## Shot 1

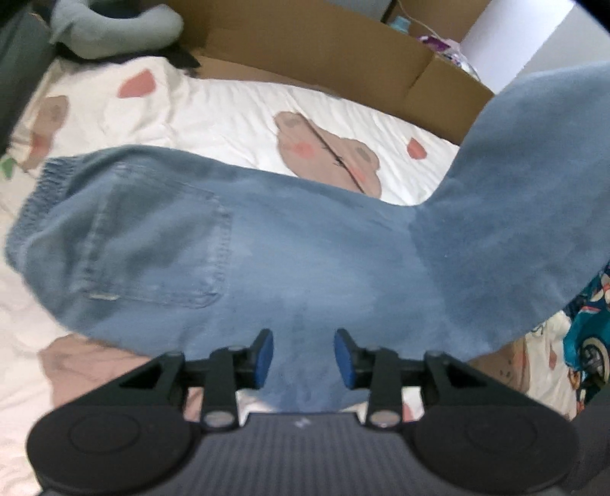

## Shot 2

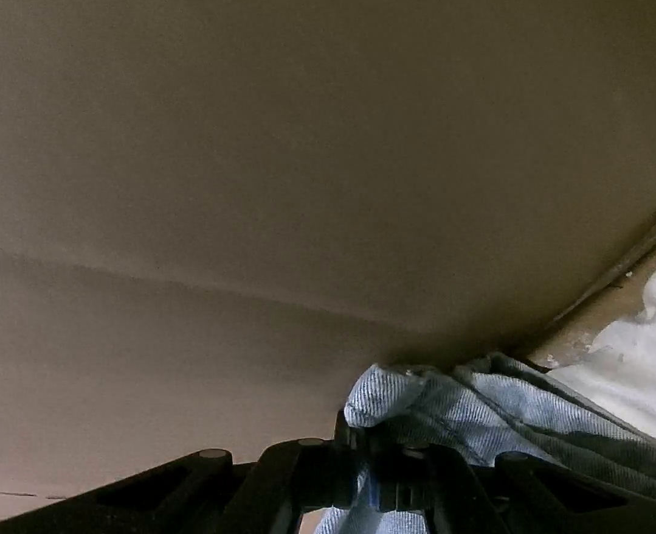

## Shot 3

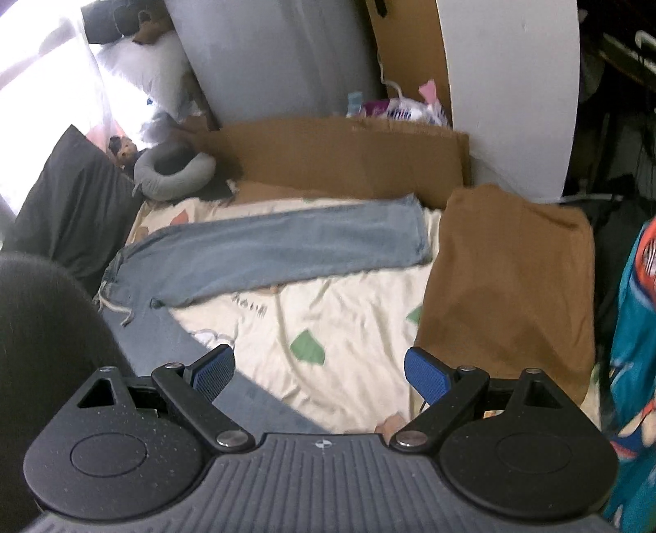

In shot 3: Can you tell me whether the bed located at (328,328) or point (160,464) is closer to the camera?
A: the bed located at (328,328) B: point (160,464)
B
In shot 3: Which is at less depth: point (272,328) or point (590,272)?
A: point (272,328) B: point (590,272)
B
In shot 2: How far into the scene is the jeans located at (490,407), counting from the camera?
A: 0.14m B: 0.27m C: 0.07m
A
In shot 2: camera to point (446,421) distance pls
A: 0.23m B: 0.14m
B
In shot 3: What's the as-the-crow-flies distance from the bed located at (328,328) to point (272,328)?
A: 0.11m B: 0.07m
A
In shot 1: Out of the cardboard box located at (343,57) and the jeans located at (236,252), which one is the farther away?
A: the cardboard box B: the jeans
A
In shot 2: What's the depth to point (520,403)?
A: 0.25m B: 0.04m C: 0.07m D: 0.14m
D
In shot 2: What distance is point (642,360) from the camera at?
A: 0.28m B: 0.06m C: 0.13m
C
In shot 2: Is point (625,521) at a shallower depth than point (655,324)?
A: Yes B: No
A
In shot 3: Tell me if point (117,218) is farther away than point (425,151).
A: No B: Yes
B
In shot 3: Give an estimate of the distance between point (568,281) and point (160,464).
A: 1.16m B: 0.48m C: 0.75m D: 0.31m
B
